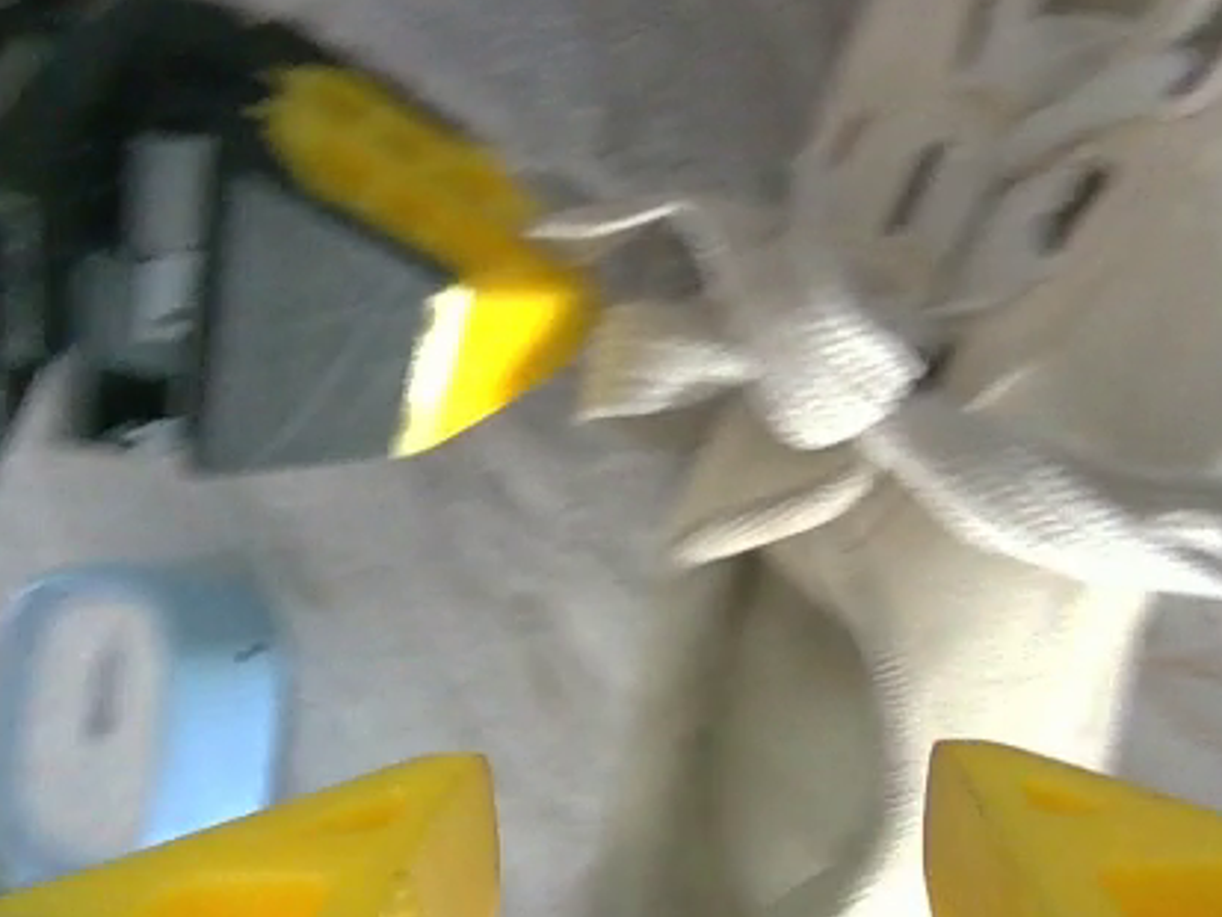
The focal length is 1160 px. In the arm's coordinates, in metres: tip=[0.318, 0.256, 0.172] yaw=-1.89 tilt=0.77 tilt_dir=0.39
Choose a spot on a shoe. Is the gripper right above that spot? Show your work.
Shoe: at (1152, 63)
Spot straight below the gripper: (1046, 657)
Error right in the picture ≈ 0.020 m
Error up in the picture ≈ 0.088 m
Picture right, in the arm's axes = (cos(yaw), sin(yaw)) = (cos(-1.89), sin(-1.89)) = (-0.314, -0.949)
Picture up, in the arm's axes = (-sin(yaw), cos(yaw)) = (0.949, -0.314)
Move = error right * picture right + error up * picture up = 0.020 * (-0.314, -0.949) + 0.088 * (0.949, -0.314) = (0.077, -0.047) m
New position = tip + move = (0.318, 0.256) + (0.077, -0.047) = (0.395, 0.209) m
Distance to move = sqrt(0.077^2 + (-0.047)^2) = 0.090 m
Lined up (within 0.02 m)? 0.090 >= 0.02, so no
